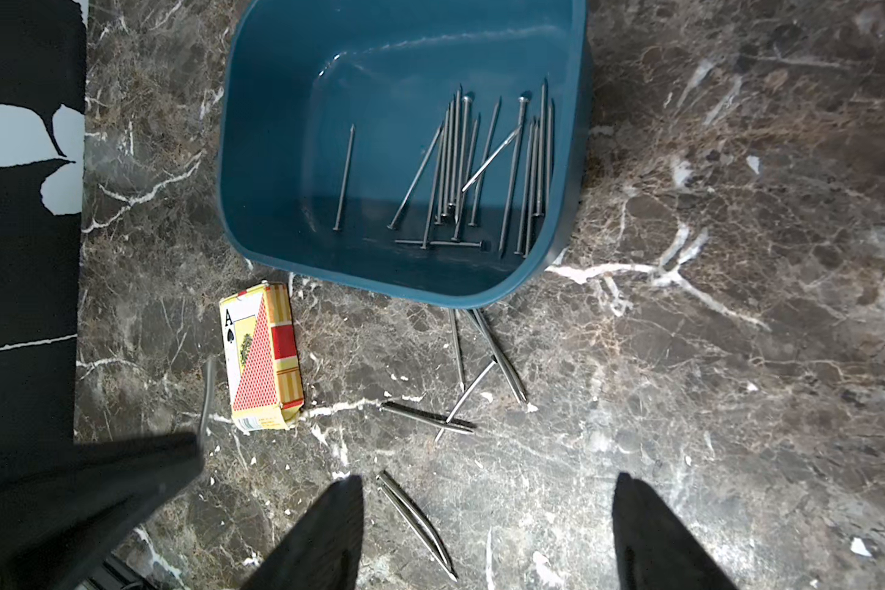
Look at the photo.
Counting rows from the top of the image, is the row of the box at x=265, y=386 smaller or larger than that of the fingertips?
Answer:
smaller
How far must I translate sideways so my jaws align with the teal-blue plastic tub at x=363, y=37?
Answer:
left 8.7 cm
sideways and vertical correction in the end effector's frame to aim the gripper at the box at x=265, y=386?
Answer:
left 17.3 cm, down 14.0 cm
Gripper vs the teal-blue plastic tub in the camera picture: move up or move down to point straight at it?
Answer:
up
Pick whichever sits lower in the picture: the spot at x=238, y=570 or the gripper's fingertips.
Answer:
the spot at x=238, y=570
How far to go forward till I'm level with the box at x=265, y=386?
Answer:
about 18.5 cm
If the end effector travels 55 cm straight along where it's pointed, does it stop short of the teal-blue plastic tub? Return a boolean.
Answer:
false
